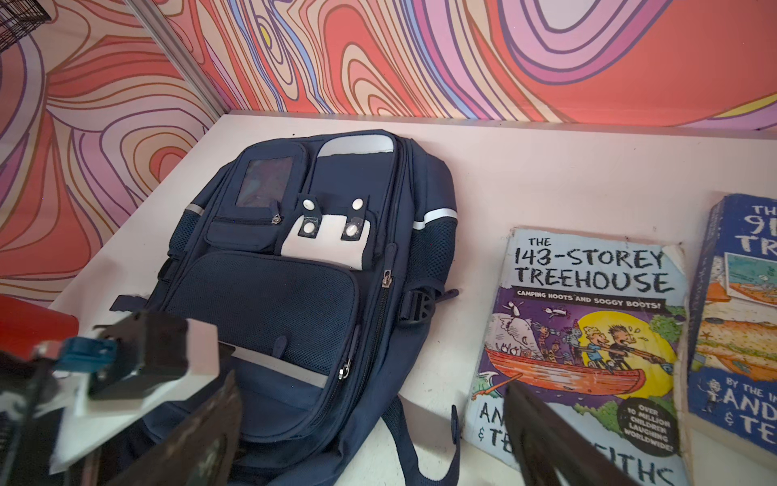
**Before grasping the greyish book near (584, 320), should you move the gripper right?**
Yes

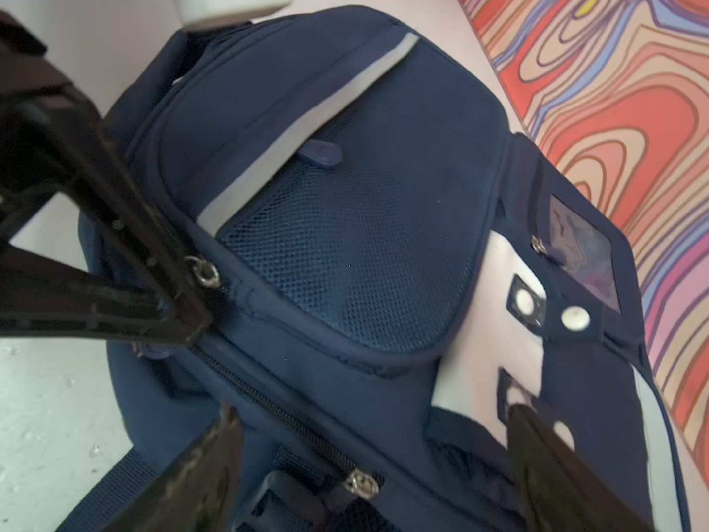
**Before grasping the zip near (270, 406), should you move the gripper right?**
No

